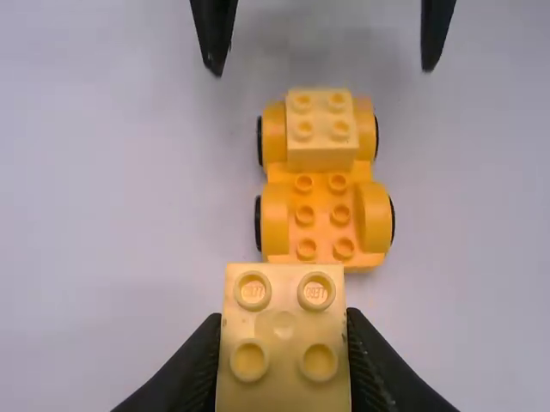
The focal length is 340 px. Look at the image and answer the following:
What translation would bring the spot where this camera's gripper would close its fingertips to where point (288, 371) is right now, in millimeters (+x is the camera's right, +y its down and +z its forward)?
(1, 4, -15)

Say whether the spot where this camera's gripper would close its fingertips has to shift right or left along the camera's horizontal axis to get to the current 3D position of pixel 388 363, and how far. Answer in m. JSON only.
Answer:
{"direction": "right", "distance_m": 0.020}

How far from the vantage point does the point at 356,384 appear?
7.7cm

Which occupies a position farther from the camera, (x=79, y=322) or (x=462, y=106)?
(x=462, y=106)

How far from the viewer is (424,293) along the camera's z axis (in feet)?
0.507

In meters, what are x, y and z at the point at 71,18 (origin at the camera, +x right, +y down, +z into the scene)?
(-0.154, -0.140, 0.243)

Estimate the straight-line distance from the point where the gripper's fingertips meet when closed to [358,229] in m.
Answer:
0.063

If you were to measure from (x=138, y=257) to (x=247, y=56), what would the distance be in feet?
0.488

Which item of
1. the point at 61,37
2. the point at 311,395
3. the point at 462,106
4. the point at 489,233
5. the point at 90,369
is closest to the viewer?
the point at 311,395

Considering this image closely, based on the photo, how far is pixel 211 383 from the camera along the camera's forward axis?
75 millimetres

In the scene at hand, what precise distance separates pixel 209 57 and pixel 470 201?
0.149m

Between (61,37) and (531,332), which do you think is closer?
(531,332)

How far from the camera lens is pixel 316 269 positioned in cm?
8.9

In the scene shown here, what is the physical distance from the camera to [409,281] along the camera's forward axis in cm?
15.7

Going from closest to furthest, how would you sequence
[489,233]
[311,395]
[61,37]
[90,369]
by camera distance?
[311,395], [90,369], [489,233], [61,37]

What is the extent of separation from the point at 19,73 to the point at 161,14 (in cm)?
10.4

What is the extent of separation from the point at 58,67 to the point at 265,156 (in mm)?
168

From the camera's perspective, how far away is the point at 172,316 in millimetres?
150

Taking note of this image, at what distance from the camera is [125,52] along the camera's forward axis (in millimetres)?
227

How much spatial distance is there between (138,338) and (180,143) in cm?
10.5

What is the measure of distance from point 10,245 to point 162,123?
0.329 ft

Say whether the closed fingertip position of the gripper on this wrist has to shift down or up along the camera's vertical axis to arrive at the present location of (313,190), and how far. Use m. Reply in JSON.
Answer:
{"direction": "up", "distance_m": 0.043}

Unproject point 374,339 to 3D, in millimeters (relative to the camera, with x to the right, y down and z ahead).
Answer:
(20, 29, 74)

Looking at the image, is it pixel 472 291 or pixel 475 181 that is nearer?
pixel 472 291

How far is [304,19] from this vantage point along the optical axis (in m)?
0.242

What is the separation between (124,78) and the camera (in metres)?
0.216

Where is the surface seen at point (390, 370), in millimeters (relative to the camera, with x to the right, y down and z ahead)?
(20, 30, 61)
